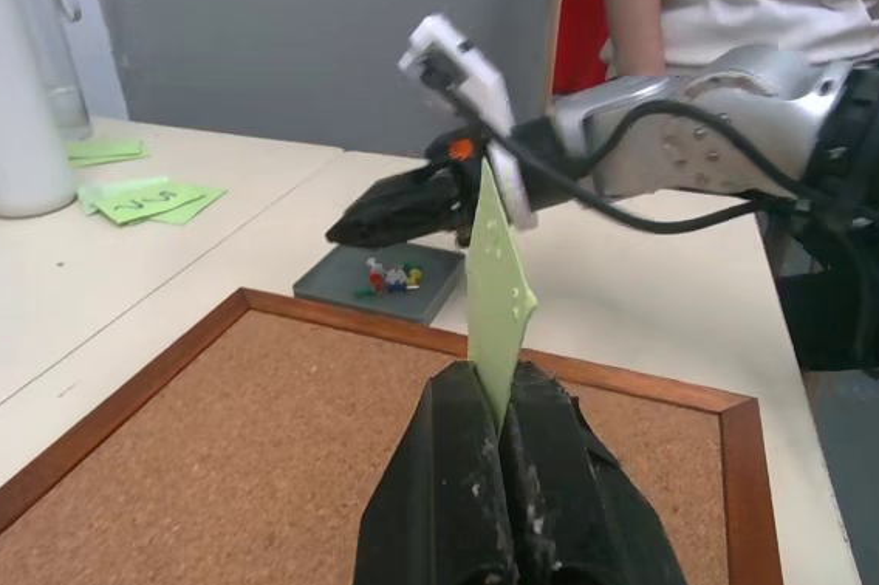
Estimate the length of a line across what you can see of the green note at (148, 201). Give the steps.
True span ≈ 8.7 cm
Endpoints: (105, 213), (201, 187)
Span in pixels = √((201 - 105)² + (213 - 187)²) = 99 px
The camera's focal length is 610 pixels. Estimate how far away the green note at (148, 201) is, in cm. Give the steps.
Distance = focal length × true span / span in pixels = 610 × 8.7 / 99 = 53.6 cm
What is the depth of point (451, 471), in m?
0.066
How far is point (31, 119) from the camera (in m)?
0.491
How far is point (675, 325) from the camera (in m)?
0.372
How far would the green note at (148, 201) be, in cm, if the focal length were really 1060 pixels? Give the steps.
Distance = focal length × true span / span in pixels = 1060 × 8.7 / 99 = 93.2 cm
